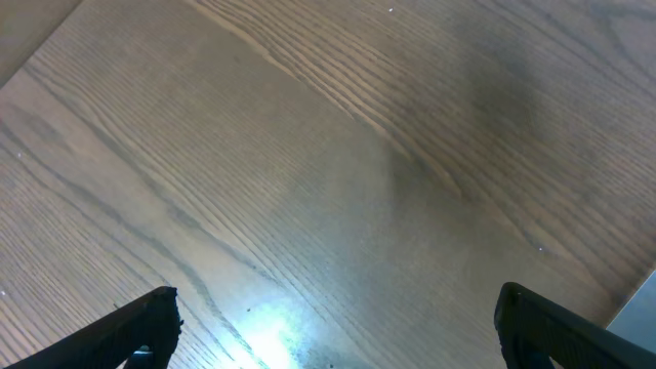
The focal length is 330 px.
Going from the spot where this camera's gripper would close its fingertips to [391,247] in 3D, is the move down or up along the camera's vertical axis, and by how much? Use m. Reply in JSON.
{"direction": "down", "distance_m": 0.028}

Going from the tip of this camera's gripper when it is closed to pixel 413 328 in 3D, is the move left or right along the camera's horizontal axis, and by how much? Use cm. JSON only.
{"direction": "right", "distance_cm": 8.0}

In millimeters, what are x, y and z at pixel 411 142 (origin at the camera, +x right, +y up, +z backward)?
(84, 44, -346)

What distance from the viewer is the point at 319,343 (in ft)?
1.050

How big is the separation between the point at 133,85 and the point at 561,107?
1.550 ft

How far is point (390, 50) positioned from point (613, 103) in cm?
23.2

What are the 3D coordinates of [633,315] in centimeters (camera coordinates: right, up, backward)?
(27.4, -11.7, -29.8)

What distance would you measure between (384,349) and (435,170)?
180 millimetres

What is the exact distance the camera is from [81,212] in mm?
368

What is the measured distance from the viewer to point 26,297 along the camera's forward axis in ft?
1.170

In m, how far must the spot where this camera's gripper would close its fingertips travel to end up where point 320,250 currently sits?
0.243

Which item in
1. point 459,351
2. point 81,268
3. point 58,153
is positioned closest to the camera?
point 459,351

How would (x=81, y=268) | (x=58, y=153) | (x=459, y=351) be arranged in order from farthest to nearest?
1. (x=58, y=153)
2. (x=81, y=268)
3. (x=459, y=351)

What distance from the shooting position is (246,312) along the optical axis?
331 mm

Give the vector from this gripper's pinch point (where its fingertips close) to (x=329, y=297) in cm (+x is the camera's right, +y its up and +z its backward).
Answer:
(0.0, -7.7, -23.1)

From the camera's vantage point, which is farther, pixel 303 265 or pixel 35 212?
pixel 35 212

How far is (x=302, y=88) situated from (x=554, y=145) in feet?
0.873

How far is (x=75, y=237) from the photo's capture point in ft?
1.192

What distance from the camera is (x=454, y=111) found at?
0.348 metres

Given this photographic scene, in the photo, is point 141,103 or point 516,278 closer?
point 516,278

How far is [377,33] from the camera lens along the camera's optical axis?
0.372m

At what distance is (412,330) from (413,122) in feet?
0.679

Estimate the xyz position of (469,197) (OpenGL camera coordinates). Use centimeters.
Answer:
(13.9, -1.2, -33.1)

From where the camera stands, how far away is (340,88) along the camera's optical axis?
0.364 m

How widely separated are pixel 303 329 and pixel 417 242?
0.460 feet

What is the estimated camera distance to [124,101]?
387mm

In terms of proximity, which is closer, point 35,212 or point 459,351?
point 459,351
